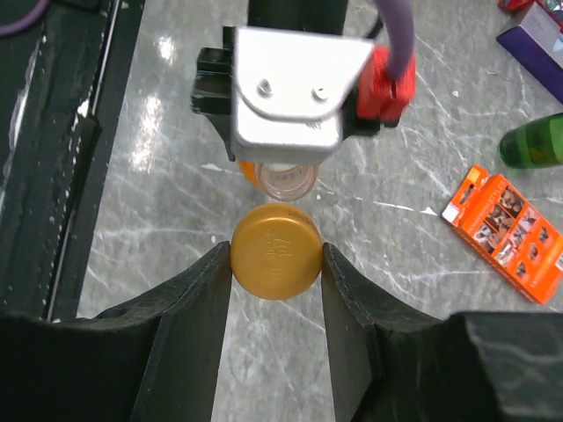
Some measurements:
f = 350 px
**Question:** Please tell me the depth of pixel (107, 378) as seen from the camera. (in millimeters)
**Answer:** 41

**Question:** Please tell me the depth of pixel (158, 301) as seen from the camera. (in millimeters)
**Answer:** 84

**Question:** Please tell me the depth of pixel (530, 344) as seen from the camera. (in millimeters)
**Answer:** 32

**Question:** Please tell me the depth of pixel (423, 202) as seen from the camera. (in millimeters)
**Answer:** 481

**Question:** Please tell me the depth of pixel (226, 161) as seen from the camera. (in millimeters)
**Answer:** 427

**Question:** Please tell me the depth of pixel (65, 122) as seen from the camera. (in millimeters)
**Answer:** 390

**Question:** distance from camera to pixel (442, 180) in millimeters?
**Answer:** 489

